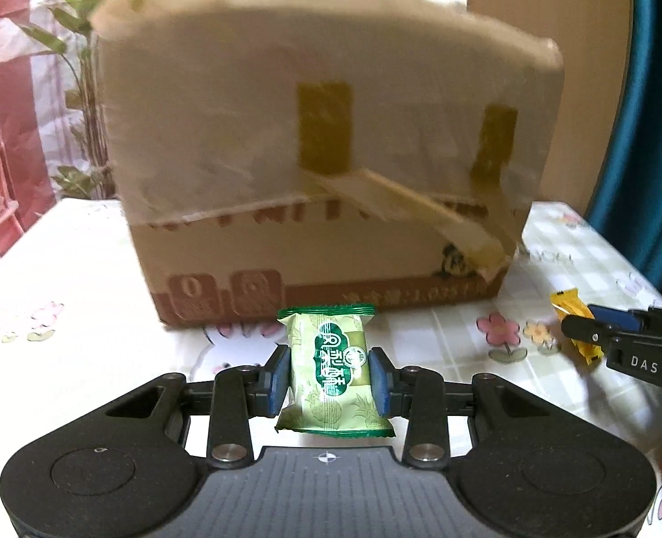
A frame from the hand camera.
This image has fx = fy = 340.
1. Which is the far one, the green snack packet at (333, 375) or the taped cardboard box at (317, 173)?
taped cardboard box
2. What's the z-distance of the spot at pixel (467, 196) from the camera? In centimeters, please. Digits only.
20.4
3. Which is farther out, the plant at (79, 83) or the spot at pixel (197, 399)?
plant at (79, 83)
4. What distance separates the spot at pixel (198, 83) from the camera? In centimeters, please. Digits only.
13.2
5. Please tell me whether the spot at pixel (473, 213) or the spot at pixel (585, 301) is farther from the camera.
spot at pixel (585, 301)
6. How far does the spot at pixel (228, 238) lie from the point of view of this shot? In centimeters, please. Digits only.
20.7
7. Report the depth value at the spot at pixel (332, 67). In centimeters, please. Digits only.
13.7
